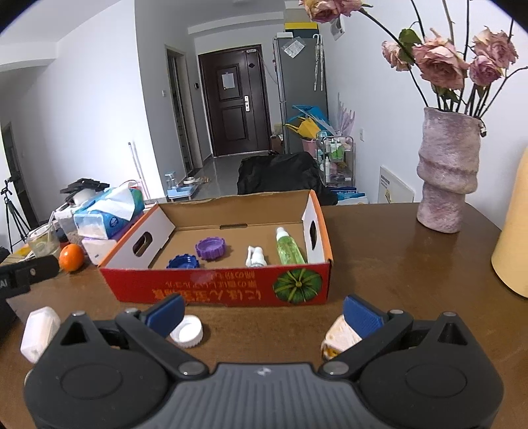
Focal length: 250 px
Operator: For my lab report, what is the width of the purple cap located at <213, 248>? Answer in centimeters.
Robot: about 5.4 cm
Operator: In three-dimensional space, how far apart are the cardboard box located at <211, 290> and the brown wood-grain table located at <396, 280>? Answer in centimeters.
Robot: about 26.2 cm
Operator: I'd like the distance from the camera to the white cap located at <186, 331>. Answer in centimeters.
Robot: about 26.9 cm
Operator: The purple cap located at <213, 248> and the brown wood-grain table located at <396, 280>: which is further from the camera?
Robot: the purple cap
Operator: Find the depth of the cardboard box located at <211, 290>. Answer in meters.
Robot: about 0.301 m
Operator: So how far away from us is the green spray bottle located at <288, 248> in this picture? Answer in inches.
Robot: about 14.8 in
